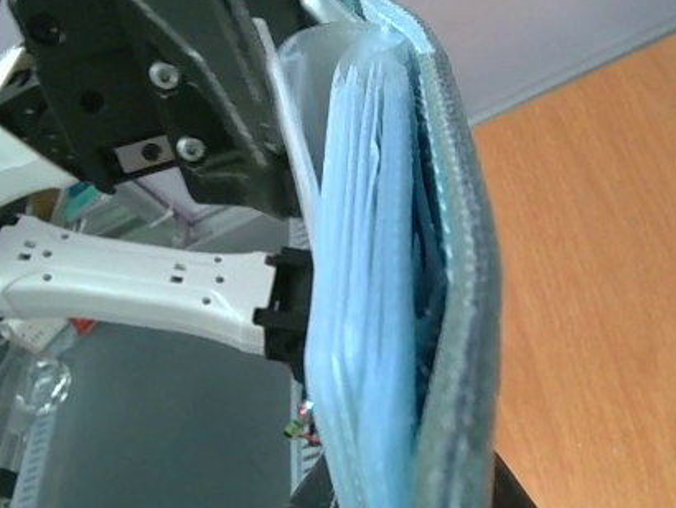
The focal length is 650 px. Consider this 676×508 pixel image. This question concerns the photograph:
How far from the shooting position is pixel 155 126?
0.654 ft

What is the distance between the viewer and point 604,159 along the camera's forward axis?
56.0 centimetres

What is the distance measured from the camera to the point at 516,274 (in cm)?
54.8

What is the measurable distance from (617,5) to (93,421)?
0.724 metres

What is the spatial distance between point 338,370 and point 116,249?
435 mm

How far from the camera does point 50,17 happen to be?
169 millimetres

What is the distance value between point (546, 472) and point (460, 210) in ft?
1.394

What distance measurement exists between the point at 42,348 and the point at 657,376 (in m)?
0.732

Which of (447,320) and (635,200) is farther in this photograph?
(635,200)

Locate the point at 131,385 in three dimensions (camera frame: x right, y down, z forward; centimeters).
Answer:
(-22.9, 14.6, 74.7)

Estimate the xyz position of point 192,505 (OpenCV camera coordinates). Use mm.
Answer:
(-133, 231, 609)

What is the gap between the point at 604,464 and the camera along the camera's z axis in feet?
1.406

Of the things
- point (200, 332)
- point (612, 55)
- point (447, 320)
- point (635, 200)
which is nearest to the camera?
point (447, 320)

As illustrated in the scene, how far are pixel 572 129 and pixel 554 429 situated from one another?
0.291 metres

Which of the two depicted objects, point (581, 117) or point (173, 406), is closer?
point (581, 117)

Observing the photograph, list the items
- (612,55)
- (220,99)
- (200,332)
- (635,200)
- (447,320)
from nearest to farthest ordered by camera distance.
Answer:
1. (447,320)
2. (220,99)
3. (200,332)
4. (635,200)
5. (612,55)

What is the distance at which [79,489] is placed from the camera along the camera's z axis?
70.4 cm

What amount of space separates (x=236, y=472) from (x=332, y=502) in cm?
56.3

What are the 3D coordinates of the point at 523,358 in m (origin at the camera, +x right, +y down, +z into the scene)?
(0.147, 0.083, 0.503)

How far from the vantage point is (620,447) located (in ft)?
1.402

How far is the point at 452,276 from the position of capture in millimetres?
74

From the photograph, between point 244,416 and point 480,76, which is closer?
point 244,416

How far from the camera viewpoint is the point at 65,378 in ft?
2.671
